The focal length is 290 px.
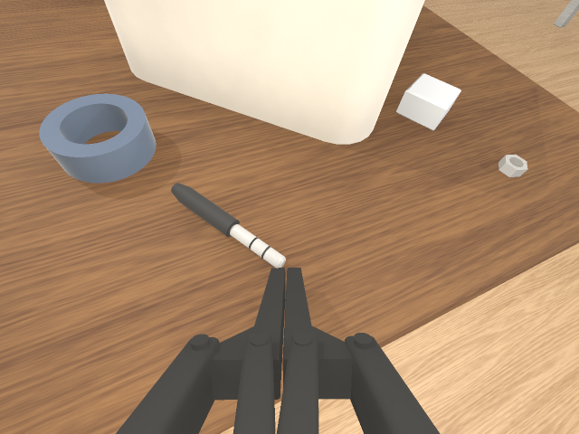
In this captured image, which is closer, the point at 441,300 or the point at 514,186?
the point at 441,300

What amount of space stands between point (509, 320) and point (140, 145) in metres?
1.300

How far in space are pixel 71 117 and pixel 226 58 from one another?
3.54 inches

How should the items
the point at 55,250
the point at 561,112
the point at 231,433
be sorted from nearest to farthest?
the point at 55,250
the point at 561,112
the point at 231,433

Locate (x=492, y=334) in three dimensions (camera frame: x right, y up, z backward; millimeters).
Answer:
(701, -404, -1006)

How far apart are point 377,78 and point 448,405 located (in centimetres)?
105.9

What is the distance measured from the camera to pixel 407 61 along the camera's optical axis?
0.250 meters

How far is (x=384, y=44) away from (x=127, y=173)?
5.70 inches

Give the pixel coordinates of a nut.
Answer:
(509,168)

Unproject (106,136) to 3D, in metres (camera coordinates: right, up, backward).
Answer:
(-0.109, 0.048, -0.173)

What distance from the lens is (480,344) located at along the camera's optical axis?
985mm

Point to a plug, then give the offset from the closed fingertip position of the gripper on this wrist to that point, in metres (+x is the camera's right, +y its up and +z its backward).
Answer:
(225, 222), offset (-0.028, 0.025, -0.010)

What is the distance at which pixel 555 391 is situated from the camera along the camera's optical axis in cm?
92.2

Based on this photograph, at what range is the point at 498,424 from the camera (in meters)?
0.861

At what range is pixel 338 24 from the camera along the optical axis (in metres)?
0.132

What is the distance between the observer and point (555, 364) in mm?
967

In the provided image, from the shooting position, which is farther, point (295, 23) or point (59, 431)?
point (295, 23)

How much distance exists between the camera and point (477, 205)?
16.7 centimetres

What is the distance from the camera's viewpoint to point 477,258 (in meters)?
0.148

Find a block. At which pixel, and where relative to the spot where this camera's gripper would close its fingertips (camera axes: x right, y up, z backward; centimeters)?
(428, 101), offset (9.1, 10.2, -6.3)
